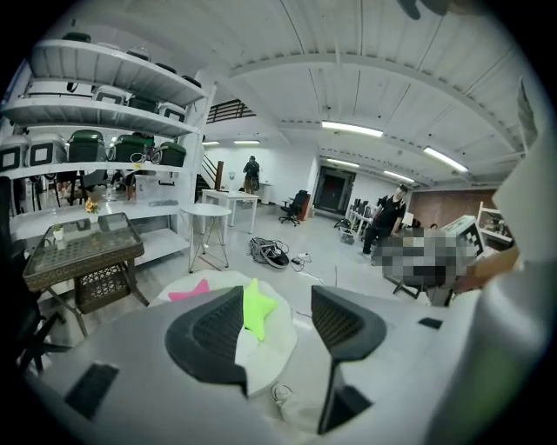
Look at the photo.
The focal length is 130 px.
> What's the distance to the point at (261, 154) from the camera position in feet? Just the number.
16.2
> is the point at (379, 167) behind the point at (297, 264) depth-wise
yes
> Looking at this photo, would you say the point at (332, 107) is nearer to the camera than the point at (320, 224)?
yes
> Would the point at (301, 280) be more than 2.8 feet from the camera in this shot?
yes
